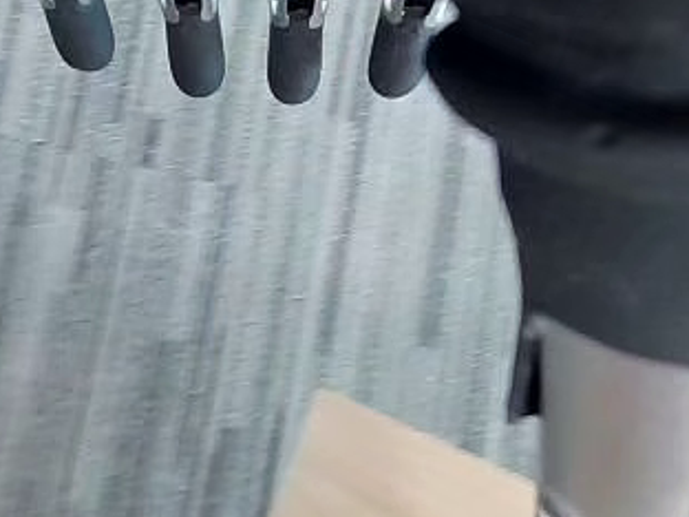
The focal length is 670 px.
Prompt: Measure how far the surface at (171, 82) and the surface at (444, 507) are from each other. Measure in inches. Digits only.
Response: 16.9

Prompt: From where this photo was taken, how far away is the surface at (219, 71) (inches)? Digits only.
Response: 7.5

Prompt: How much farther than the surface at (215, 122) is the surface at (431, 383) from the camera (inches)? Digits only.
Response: 4.6

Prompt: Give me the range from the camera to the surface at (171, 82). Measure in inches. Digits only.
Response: 24.1

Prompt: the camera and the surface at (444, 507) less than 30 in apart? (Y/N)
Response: Y

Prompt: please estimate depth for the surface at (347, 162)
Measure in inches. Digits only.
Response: 27.6

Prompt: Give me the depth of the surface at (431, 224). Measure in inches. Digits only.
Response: 29.5

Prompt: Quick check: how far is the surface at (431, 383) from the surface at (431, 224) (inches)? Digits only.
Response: 6.8

